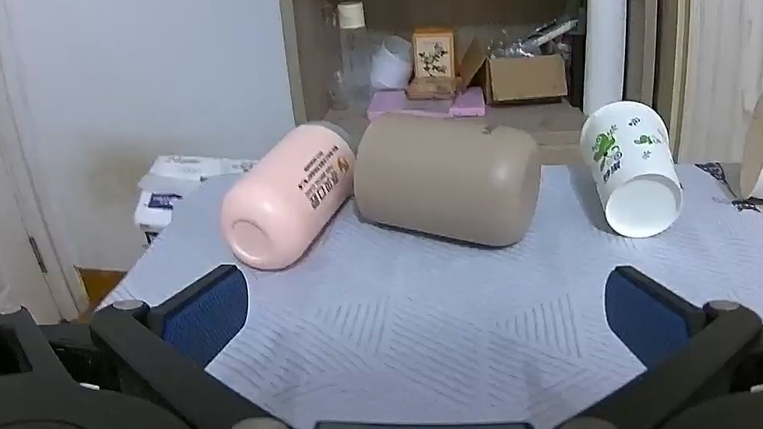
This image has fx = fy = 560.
Q1. From the camera's view, does putting your hand on the right side of the pink bottle at column 286, row 199 and pushing move the pink bottle at column 286, row 199 toward the beige cylinder at column 452, row 179?
A1. no

Q2. If the beige cylinder at column 452, row 179 had been mistakenly moved to exactly where the pink bottle at column 286, row 199 is, which way would it need to go back in the image, right or left?
A2. right

